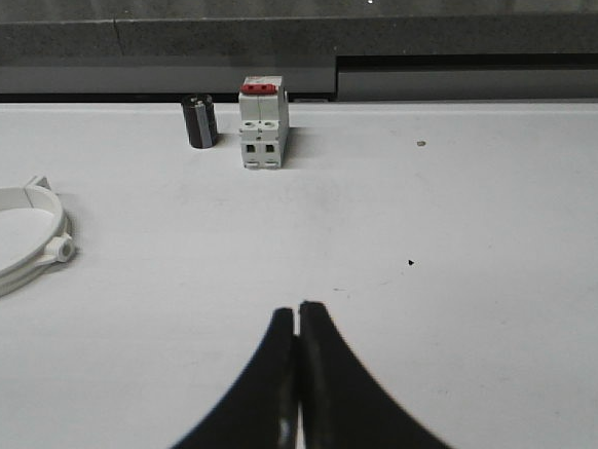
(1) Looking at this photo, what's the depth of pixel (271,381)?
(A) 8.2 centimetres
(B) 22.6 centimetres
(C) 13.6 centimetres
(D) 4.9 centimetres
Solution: (A)
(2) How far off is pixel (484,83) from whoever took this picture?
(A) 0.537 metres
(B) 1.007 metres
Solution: (A)
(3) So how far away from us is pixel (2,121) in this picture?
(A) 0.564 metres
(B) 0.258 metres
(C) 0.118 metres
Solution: (A)
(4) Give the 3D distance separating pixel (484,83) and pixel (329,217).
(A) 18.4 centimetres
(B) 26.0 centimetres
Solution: (B)
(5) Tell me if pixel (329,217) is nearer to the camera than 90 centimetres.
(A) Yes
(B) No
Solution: (A)
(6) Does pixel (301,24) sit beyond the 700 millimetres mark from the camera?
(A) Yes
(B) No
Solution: (B)
